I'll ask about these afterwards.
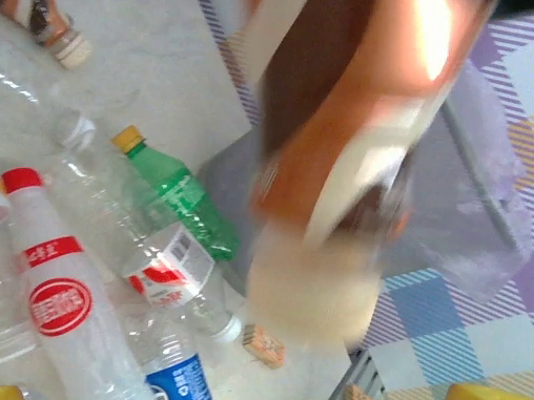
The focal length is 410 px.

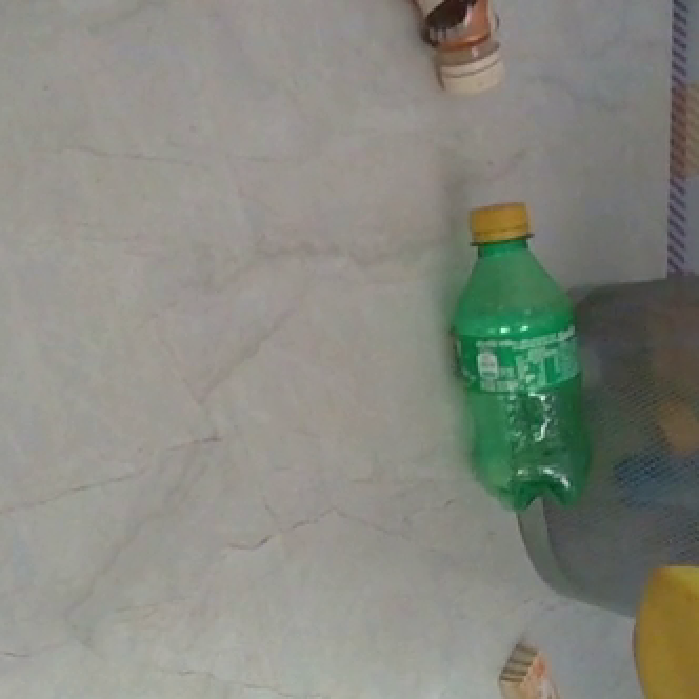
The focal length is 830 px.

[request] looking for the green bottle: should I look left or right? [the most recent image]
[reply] Right.
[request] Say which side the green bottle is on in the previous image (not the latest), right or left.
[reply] Left.
